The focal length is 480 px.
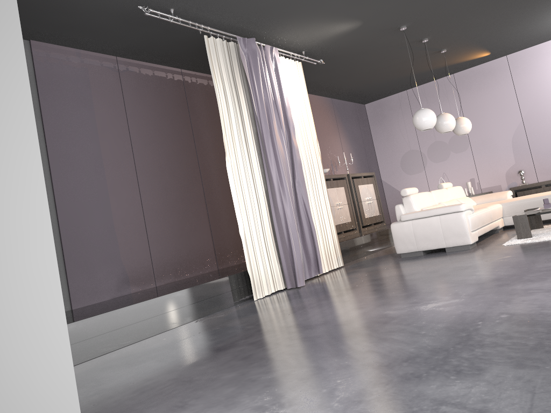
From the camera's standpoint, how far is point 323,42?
21.1ft

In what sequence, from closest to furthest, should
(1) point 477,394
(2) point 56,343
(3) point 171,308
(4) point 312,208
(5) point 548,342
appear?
(1) point 477,394 < (2) point 56,343 < (5) point 548,342 < (3) point 171,308 < (4) point 312,208

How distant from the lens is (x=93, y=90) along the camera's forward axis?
5.22 m

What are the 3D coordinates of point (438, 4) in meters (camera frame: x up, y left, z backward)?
(2.22, -2.03, -5.91)

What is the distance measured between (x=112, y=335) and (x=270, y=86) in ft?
10.6

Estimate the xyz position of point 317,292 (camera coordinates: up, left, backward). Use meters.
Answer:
(-1.05, -0.41, -4.58)

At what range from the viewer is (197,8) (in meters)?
4.81

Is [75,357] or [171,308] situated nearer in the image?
[75,357]

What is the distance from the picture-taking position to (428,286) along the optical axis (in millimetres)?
3748

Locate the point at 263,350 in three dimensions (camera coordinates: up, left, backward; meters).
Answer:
(-0.98, 0.07, -2.77)

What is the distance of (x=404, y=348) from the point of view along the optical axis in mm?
2290

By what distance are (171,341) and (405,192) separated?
12.6ft

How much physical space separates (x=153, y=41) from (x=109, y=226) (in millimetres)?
2115

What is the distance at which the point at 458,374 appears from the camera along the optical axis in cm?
183

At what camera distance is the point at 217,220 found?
629cm

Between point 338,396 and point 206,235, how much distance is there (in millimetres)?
4387

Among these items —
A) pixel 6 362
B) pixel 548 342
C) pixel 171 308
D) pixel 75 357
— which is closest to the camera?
pixel 548 342

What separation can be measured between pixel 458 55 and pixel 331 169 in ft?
9.82

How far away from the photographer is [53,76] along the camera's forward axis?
4877 mm

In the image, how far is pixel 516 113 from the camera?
8919 mm

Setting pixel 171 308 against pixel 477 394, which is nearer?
pixel 477 394

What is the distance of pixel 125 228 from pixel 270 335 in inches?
104

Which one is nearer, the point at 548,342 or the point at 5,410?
the point at 548,342
